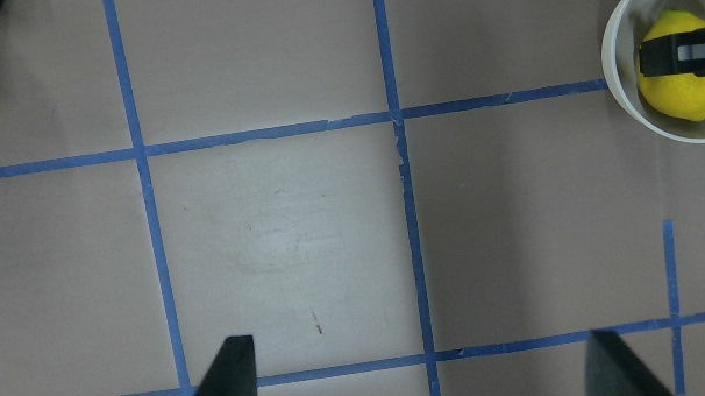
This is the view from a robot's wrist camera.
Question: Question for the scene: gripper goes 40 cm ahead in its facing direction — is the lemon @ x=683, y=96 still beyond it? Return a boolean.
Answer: False

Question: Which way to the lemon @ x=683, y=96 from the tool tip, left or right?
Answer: My answer: right.

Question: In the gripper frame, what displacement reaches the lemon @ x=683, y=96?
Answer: Shift 23.4 cm to the right, 6.9 cm up and 28.6 cm forward.

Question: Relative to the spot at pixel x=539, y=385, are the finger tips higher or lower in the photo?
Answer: The finger tips are higher in the photo.

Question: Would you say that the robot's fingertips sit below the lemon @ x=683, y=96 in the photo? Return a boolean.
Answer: True.

